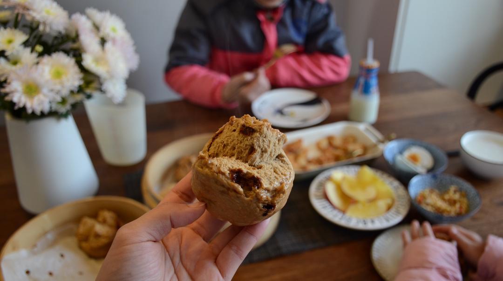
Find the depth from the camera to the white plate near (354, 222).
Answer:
71.1 centimetres
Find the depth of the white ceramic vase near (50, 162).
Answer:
69.1 centimetres
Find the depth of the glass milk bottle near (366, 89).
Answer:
97.3 centimetres
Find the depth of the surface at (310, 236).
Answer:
71.4 centimetres
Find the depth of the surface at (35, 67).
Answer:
60.6 centimetres
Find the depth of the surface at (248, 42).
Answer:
119.0 centimetres
